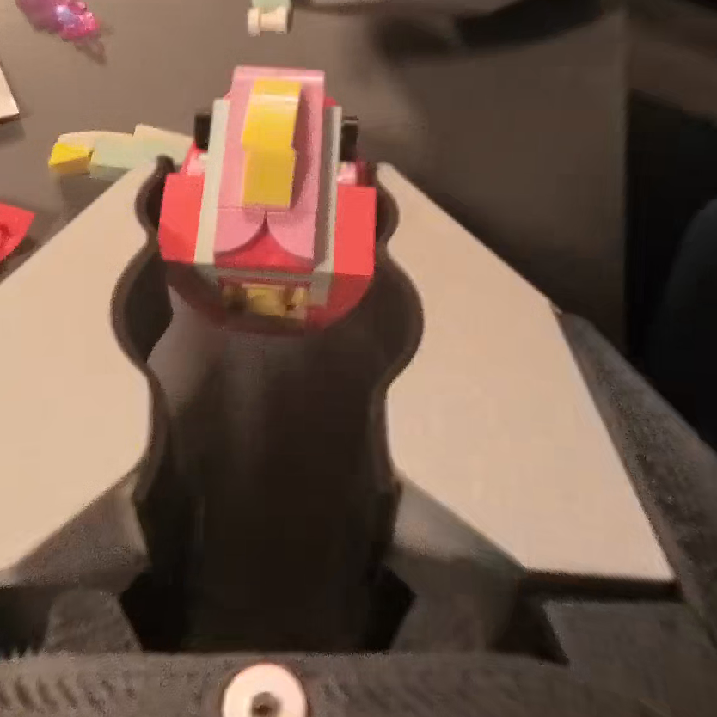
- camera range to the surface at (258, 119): 0.10 m
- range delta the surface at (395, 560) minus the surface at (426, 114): -0.11 m
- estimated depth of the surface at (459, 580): 0.07 m
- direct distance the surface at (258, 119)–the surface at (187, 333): 0.06 m
